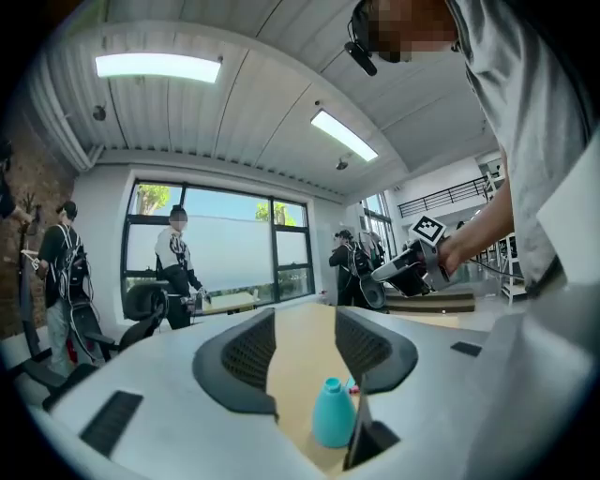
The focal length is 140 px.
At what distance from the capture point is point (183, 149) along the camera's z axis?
1619 millimetres

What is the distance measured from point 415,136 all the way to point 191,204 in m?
4.075

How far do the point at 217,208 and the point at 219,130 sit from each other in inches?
52.89

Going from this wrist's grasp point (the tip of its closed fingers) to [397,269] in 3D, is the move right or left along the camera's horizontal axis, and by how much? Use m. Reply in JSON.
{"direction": "right", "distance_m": 0.200}

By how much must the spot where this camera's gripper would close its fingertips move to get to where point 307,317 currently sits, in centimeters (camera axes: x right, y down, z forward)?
(1.4, 44.2, 71.5)

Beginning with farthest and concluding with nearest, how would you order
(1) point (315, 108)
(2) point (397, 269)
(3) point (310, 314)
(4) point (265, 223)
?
(4) point (265, 223), (1) point (315, 108), (3) point (310, 314), (2) point (397, 269)

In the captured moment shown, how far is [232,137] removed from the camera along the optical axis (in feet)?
5.549

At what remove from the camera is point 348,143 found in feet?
5.393

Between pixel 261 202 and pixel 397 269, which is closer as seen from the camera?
pixel 397 269

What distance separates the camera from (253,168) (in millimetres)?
2451

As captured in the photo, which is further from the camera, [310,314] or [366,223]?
[366,223]

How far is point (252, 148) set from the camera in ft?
6.525

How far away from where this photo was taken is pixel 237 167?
2261 millimetres

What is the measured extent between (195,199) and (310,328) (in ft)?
8.984

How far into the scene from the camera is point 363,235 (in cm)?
402.7

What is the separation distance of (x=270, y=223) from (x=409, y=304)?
3.299 meters

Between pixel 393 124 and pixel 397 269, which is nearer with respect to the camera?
pixel 397 269

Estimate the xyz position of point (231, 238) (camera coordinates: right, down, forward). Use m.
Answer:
(-1.335, -0.005, 2.442)

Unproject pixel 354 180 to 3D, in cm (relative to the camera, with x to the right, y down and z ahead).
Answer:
(126.4, -144.3, 323.2)

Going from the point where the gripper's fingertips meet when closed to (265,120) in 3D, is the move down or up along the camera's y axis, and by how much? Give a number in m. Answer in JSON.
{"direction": "up", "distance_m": 1.620}

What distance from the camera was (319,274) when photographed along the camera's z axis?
10.546 ft

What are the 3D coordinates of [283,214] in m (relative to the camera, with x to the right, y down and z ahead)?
(-0.460, -0.572, 3.221)

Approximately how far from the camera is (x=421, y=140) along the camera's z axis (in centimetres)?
176.4

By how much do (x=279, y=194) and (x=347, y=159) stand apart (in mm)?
1575

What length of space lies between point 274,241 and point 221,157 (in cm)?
186.6

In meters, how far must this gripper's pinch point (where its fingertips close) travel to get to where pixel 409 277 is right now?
0.287

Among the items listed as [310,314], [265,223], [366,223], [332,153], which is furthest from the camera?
[366,223]
